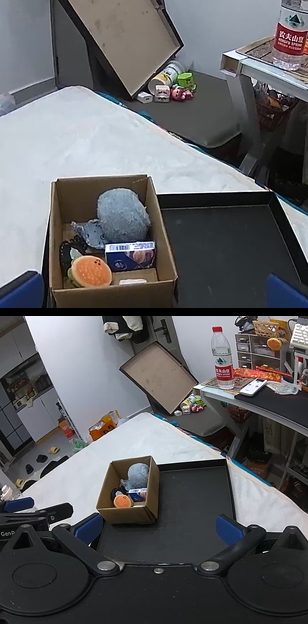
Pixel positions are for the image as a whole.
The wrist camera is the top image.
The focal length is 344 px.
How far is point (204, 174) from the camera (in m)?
0.686
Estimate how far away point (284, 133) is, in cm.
111.9
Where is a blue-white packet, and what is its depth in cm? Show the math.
Pixel: (130, 255)
Edge pixels: (105, 258), (154, 254)
Apparent span = √((154 - 105)² + (258 - 254)²) = 49 px
Physical span ≈ 7.0 cm
Distance from the camera = focal length · physical span / apparent span = 344 · 7.0 / 49 = 49.1 cm
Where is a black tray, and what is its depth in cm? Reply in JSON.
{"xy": [229, 249], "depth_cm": 55.8}
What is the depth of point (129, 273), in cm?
49.5
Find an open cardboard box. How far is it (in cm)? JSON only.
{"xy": [115, 302], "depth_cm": 40.2}
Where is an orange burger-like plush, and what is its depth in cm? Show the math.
Pixel: (92, 270)
Edge pixels: (71, 271), (111, 271)
Apparent span = 111 - 71 = 40 px
Physical span ≈ 5.6 cm
Distance from the camera = focal length · physical span / apparent span = 344 · 5.6 / 40 = 48.2 cm
